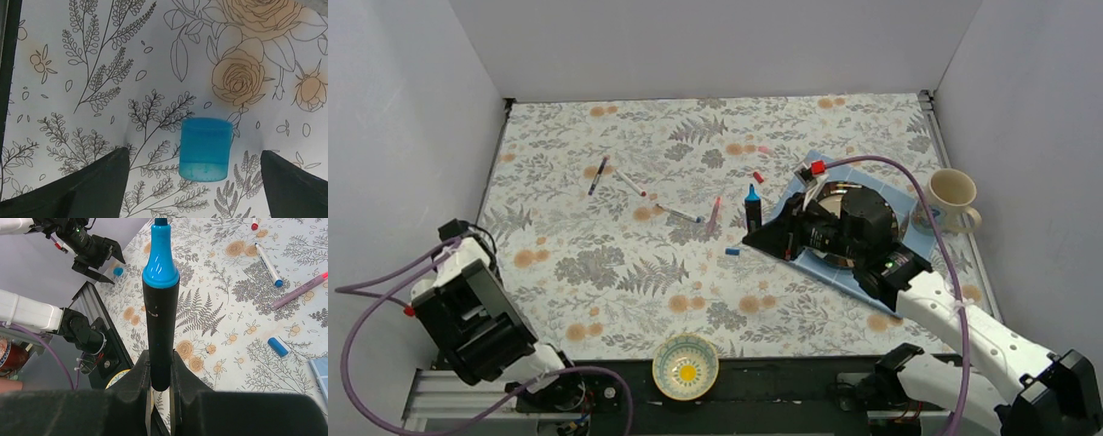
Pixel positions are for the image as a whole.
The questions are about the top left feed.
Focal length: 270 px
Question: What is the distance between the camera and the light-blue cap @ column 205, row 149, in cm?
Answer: about 13.9cm

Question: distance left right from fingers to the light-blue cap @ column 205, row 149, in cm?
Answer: right by 0.6cm

